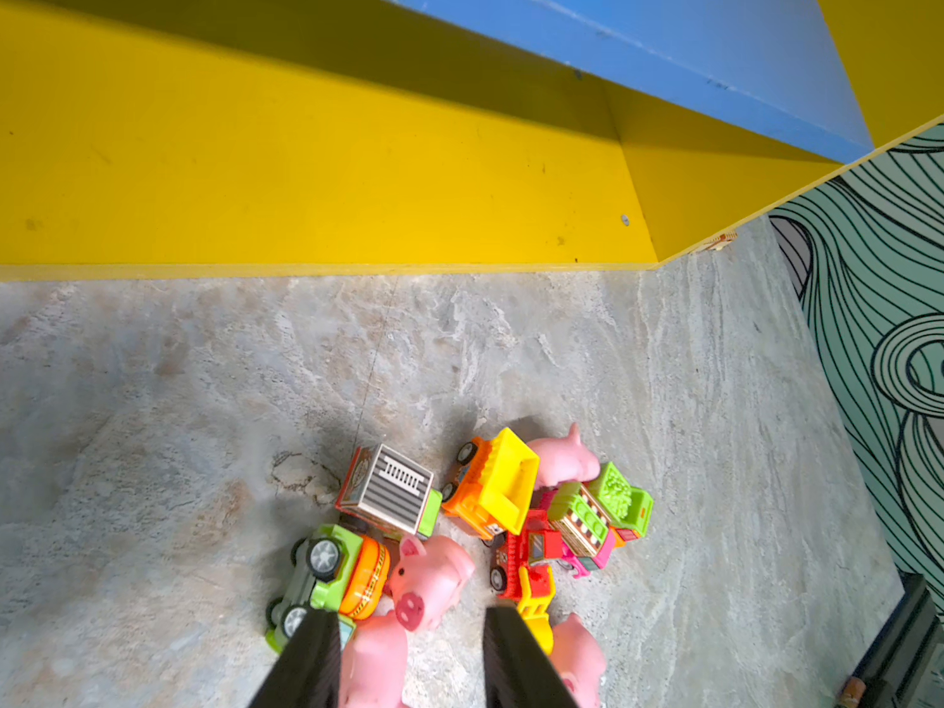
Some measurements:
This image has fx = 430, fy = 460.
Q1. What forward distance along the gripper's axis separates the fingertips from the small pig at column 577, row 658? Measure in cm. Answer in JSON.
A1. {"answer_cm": 7.0}

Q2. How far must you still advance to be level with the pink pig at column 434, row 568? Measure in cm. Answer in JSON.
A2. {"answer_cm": 6.6}

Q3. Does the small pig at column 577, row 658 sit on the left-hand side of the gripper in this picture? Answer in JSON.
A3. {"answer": false}

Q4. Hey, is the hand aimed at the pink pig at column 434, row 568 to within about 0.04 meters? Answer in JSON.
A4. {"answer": false}

